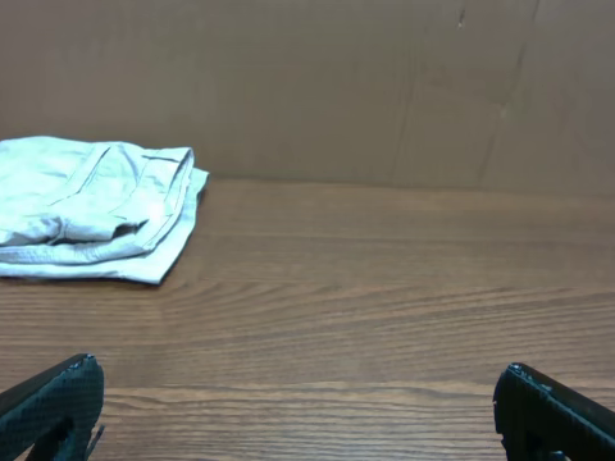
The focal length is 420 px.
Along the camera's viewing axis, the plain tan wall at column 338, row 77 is 56 cm out.
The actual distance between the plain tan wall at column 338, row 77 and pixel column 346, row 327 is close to 35 cm.
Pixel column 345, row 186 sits 63 cm from the camera.
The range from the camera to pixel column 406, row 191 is 63 cm.
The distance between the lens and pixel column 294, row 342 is 34 cm.
